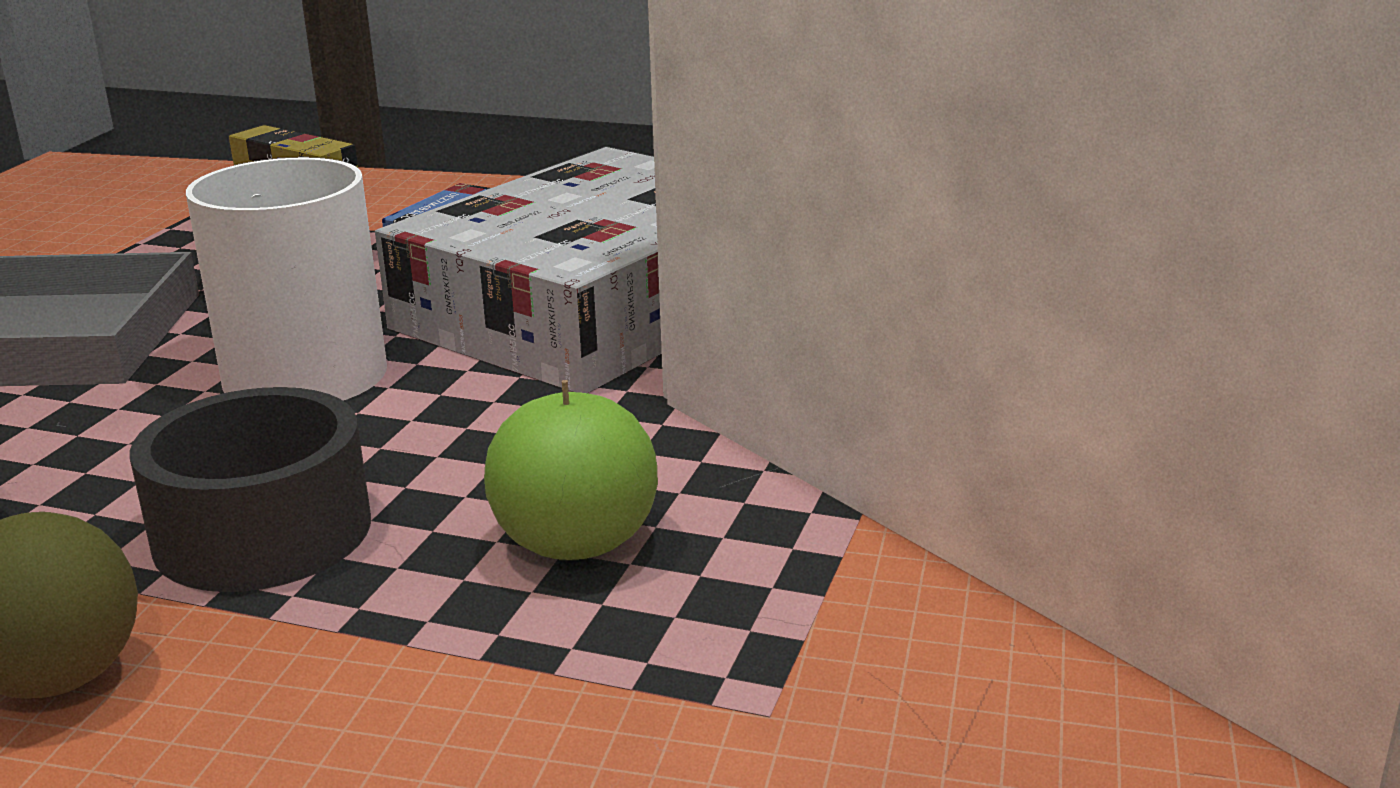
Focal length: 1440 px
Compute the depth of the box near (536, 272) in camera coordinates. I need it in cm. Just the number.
73.2
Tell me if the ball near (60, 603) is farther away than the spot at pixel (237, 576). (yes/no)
No
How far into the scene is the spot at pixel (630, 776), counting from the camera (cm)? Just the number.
47.9
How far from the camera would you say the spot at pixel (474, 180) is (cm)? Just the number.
107.7
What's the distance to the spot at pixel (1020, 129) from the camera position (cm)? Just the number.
49.5
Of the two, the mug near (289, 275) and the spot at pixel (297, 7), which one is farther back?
spot at pixel (297, 7)
